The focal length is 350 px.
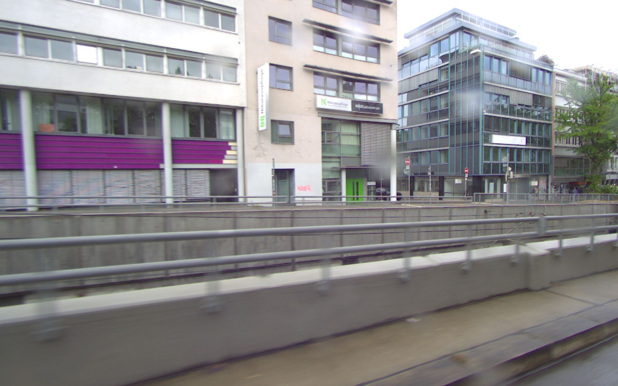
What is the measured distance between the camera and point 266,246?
11.5 m

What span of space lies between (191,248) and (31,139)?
44.7 feet

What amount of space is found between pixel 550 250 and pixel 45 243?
35.1 ft

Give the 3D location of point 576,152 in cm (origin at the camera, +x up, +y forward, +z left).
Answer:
(540, 4670, -3714)

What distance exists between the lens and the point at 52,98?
18.7m

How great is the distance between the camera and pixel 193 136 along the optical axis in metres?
22.1

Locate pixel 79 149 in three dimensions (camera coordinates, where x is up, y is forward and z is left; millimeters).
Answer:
(2241, 19205, 12389)

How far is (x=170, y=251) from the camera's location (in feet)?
32.8

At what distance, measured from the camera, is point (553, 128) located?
4351cm

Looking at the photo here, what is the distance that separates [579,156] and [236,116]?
48.6 m

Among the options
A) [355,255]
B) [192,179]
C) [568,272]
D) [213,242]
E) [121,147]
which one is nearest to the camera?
[568,272]

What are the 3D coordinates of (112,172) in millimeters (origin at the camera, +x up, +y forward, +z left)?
(1080, 20111, 11134)

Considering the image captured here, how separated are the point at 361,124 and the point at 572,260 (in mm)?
23871

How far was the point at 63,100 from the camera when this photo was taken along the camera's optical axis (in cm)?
2104

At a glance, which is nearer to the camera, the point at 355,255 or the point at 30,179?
the point at 355,255

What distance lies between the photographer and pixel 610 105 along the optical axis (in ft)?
116

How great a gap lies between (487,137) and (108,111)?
34949 millimetres

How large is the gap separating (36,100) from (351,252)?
59.3 feet

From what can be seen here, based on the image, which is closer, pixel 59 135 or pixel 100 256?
pixel 100 256

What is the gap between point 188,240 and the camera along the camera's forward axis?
10.2m

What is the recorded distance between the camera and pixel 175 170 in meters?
21.7

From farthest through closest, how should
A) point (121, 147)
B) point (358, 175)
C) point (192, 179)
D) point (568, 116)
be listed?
point (568, 116)
point (358, 175)
point (192, 179)
point (121, 147)

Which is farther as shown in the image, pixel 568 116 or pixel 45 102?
pixel 568 116
